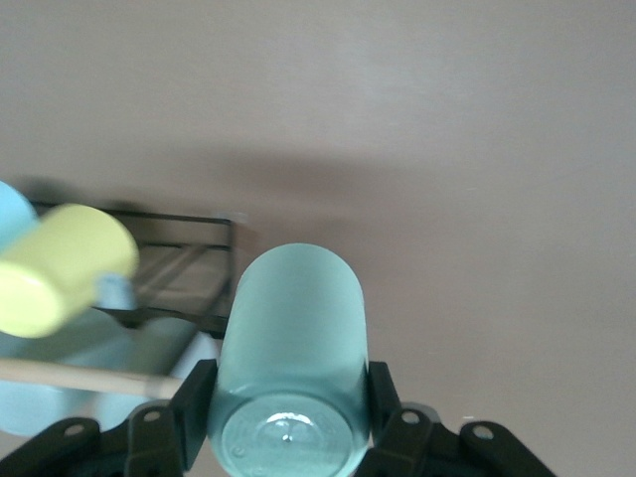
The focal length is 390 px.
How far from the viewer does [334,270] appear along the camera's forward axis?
18.1 centimetres

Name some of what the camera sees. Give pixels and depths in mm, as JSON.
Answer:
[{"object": "rack", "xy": [190, 273], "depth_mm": 396}, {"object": "green cup", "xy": [291, 358], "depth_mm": 125}]

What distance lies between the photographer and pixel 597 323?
1.332 feet

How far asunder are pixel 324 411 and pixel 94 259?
23.0 cm

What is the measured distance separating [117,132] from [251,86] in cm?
13.6

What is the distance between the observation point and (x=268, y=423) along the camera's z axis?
0.120 metres

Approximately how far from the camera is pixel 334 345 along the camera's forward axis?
135mm

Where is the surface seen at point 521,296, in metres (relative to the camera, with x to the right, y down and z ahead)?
(0.210, 0.059, 0.399)

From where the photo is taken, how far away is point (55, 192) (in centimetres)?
38.0

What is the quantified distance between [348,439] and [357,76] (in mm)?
302

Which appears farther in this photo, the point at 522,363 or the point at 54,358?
the point at 522,363

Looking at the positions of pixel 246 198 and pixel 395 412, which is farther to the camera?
pixel 246 198

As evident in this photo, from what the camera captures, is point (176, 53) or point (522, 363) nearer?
point (176, 53)

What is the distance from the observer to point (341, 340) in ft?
0.461

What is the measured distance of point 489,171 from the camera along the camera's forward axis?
361 mm

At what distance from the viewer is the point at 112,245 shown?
0.957 feet

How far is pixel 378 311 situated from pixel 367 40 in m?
0.262

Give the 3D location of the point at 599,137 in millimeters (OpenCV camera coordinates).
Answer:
(255, -94, 348)
